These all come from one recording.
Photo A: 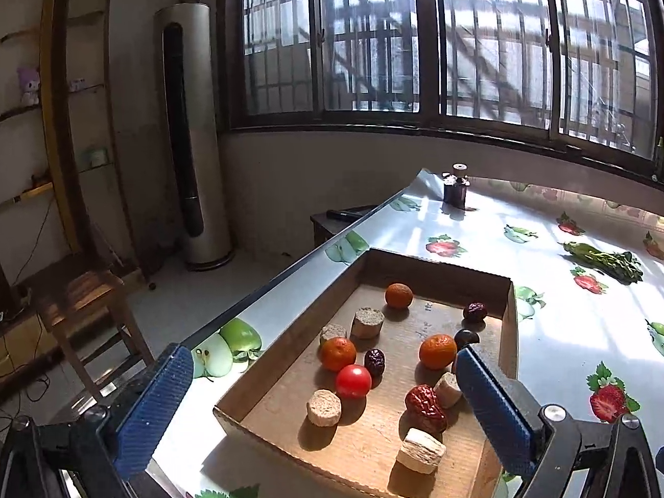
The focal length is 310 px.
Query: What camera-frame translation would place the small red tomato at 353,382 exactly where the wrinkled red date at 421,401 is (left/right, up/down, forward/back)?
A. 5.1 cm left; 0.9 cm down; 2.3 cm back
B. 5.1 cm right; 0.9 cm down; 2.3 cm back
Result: B
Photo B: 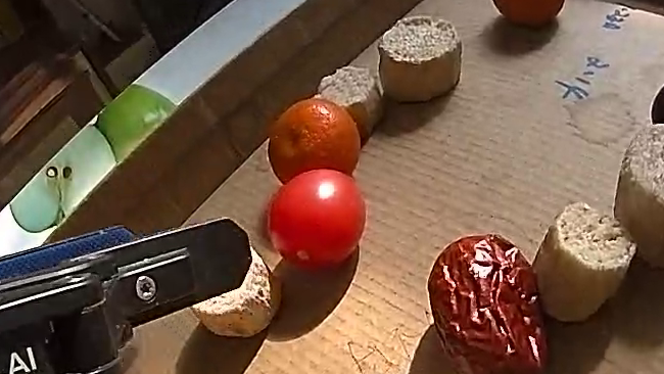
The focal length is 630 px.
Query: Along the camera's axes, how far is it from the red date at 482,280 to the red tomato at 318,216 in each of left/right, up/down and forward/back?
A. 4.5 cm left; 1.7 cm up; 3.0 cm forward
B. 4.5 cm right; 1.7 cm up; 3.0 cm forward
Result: A
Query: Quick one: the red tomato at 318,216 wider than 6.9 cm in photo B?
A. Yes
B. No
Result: B
